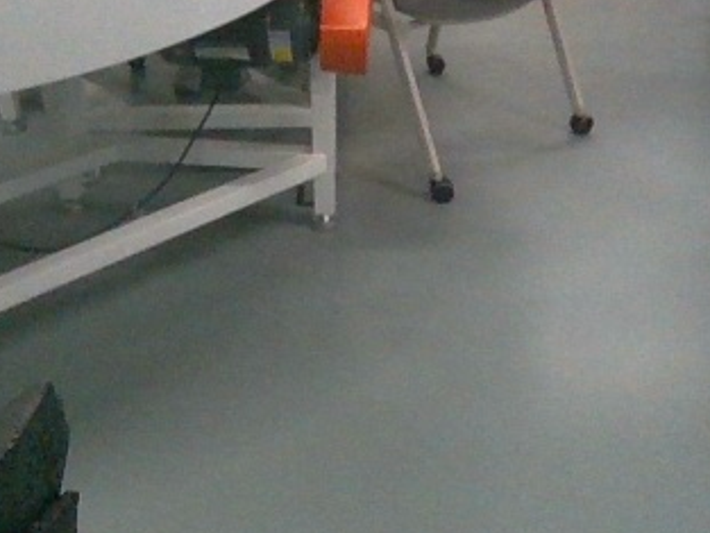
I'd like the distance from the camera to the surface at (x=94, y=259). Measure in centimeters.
160 centimeters
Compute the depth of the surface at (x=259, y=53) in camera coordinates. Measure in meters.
1.59 meters
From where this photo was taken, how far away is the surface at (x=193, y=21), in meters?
1.25 meters
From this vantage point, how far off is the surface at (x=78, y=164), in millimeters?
1882 millimeters
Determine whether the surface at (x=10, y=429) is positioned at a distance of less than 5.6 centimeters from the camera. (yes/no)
No
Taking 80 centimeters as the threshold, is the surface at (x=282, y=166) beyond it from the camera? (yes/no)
Yes
